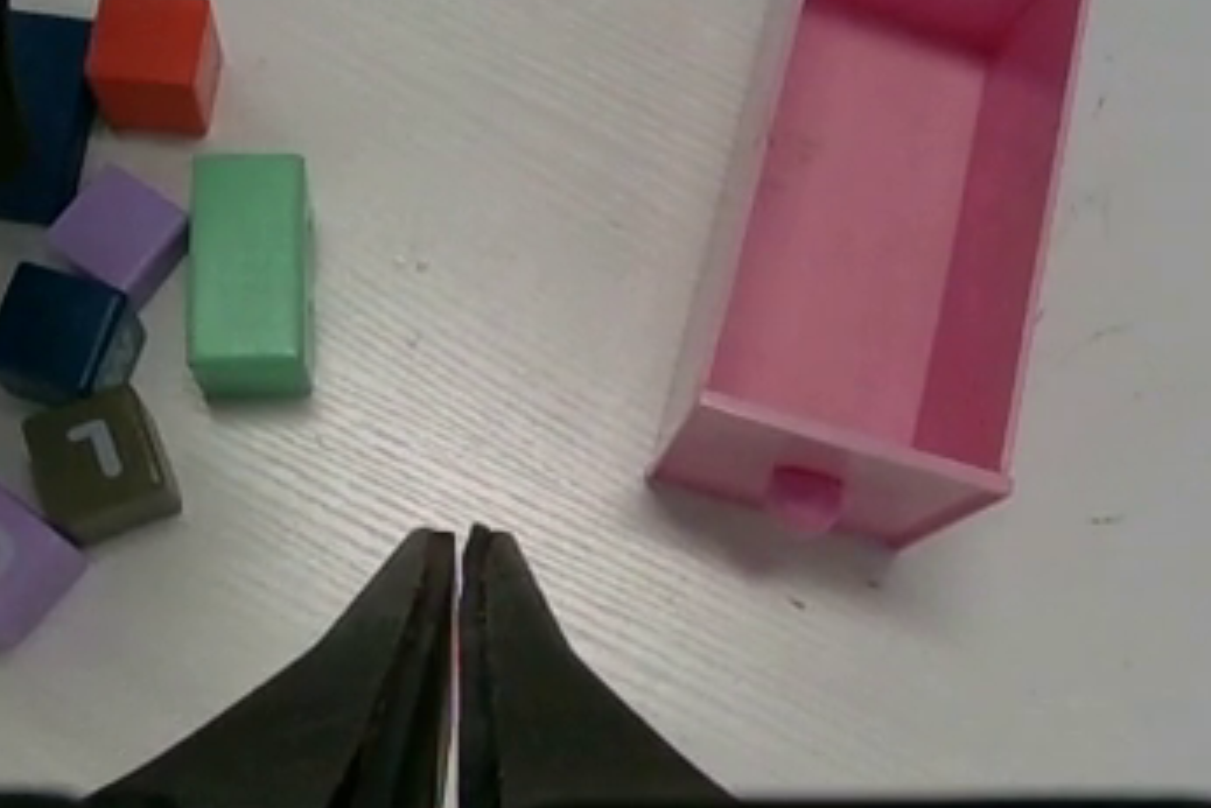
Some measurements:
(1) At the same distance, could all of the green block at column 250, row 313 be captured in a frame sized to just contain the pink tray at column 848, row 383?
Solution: Yes
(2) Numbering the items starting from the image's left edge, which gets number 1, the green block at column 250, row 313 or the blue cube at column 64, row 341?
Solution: The blue cube
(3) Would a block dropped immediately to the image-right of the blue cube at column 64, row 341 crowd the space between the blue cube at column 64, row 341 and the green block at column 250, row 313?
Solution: Yes
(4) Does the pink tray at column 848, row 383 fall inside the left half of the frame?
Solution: No
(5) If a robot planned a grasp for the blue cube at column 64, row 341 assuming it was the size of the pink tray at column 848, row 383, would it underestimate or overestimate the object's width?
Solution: Overestimate
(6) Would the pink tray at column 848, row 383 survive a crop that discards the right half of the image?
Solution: No
